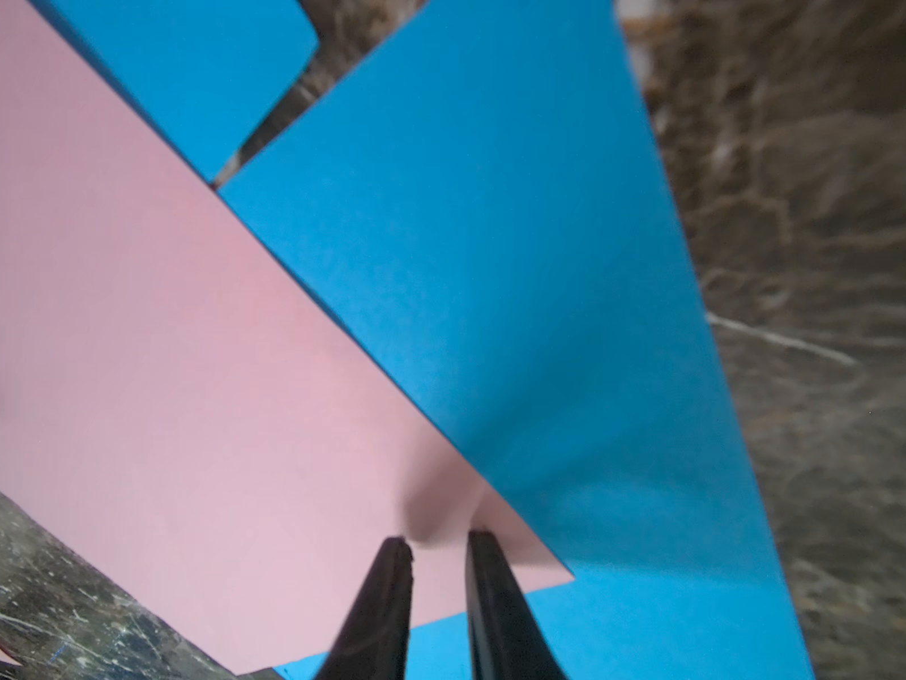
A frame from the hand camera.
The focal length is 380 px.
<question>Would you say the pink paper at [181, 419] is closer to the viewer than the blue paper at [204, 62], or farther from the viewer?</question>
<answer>farther</answer>
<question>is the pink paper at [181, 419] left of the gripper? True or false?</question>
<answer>true</answer>
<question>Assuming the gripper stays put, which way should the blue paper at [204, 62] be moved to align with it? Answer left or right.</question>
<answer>right</answer>
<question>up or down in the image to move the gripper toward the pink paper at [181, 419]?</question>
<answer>up</answer>
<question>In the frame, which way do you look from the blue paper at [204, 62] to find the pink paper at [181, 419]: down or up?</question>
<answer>down</answer>
